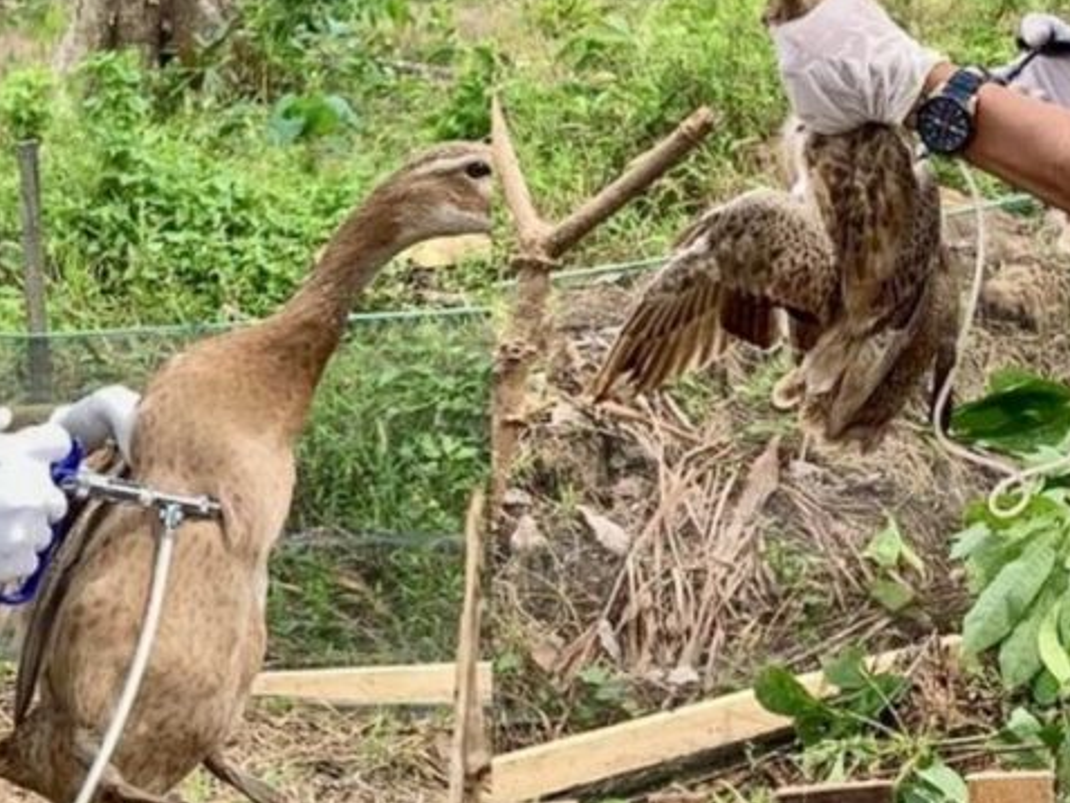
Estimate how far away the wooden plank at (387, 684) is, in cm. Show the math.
Opposite edges: (253, 684), (492, 684)
Actual size ≈ 31.3 cm
Apparent size = 492 - 253 = 239 px
Focal length ≈ 2000 px
Depth = focal length · actual size / apparent size = 2000 · 31.3 / 239 = 261.9 cm
